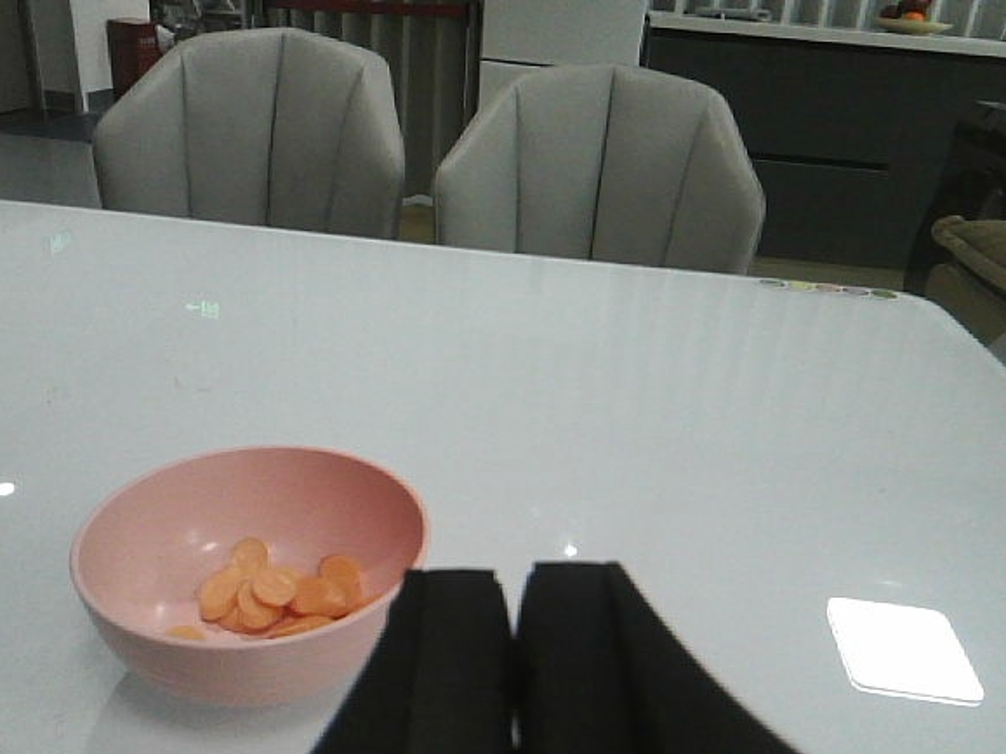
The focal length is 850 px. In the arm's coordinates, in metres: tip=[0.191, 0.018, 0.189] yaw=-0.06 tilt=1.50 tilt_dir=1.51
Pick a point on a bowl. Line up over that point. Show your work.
Bowl: at (160, 534)
Where the gripper would land: (515, 631)
Gap right in the image ≈ -0.143 m
Gap up in the image ≈ 0.214 m
Image right, in the arm's axes = (cos(yaw), sin(yaw)) = (cos(-0.06), sin(-0.06)) = (0.998, -0.060)
Image up, in the arm's axes = (-sin(yaw), cos(yaw)) = (0.060, 0.998)
Move = gap right × image right + gap up × image up = -0.143 × (0.998, -0.060) + 0.214 × (0.060, 0.998) = (-0.130, 0.222) m
New position = tip + move = (0.191, 0.018) + (-0.130, 0.222) = (0.061, 0.240) m
Distance to move = √((-0.130)² + 0.222²) = 0.257 m
Lined up before moving (within 0.02 m)? 0.257 ≥ 0.02, so no
